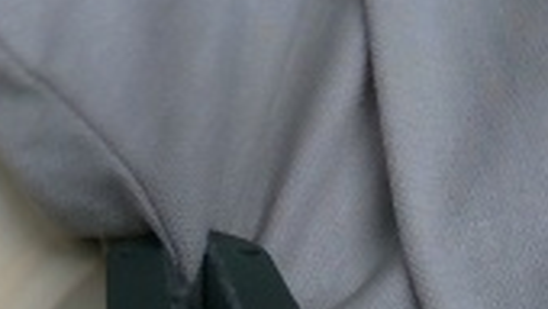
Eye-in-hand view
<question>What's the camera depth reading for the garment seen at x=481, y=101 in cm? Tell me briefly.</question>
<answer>Somewhere near 14.3 cm.</answer>
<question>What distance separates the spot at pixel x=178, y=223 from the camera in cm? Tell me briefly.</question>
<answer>Roughly 10.5 cm from the viewpoint.</answer>
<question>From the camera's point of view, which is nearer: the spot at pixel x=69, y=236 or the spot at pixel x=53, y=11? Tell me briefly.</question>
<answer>The spot at pixel x=69, y=236.</answer>
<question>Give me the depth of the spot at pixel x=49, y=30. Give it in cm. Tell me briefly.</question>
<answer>The depth is 12.1 cm.</answer>
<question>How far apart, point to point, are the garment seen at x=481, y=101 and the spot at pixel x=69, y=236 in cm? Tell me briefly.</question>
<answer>Around 8.3 cm, point to point.</answer>
